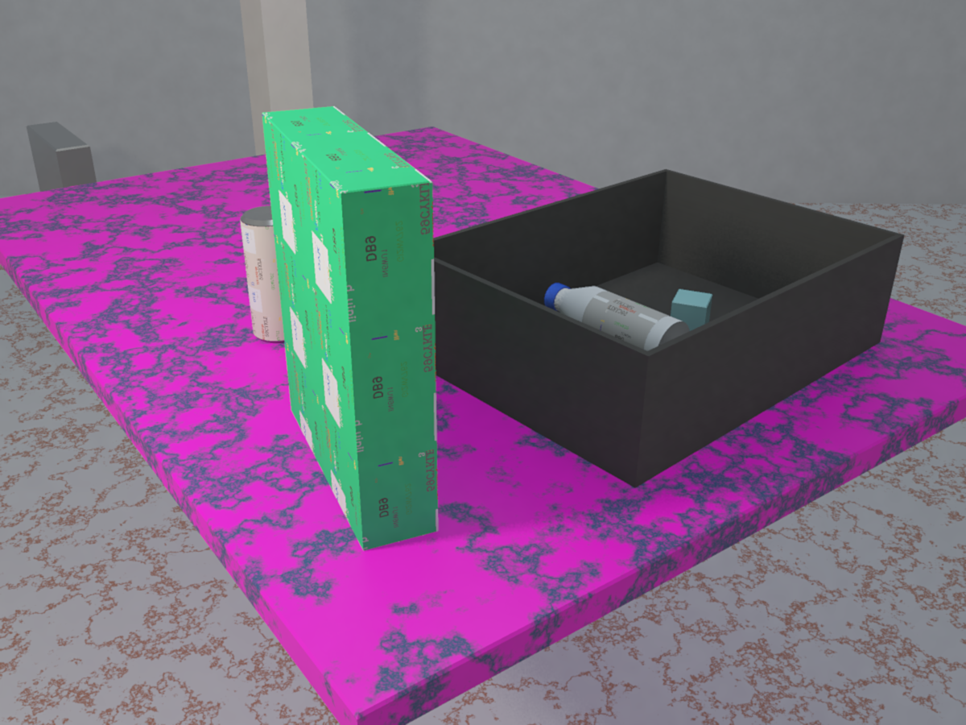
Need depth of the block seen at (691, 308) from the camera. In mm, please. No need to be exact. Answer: 997 mm
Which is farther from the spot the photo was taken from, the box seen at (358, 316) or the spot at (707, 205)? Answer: the spot at (707, 205)
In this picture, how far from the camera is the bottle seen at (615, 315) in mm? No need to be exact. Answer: 949 mm
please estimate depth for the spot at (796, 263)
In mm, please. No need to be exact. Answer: 1048 mm
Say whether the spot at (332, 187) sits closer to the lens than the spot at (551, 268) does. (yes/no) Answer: yes
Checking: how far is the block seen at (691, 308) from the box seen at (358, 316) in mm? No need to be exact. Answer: 487 mm
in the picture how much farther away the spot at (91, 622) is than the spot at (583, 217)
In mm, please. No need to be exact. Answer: 591 mm
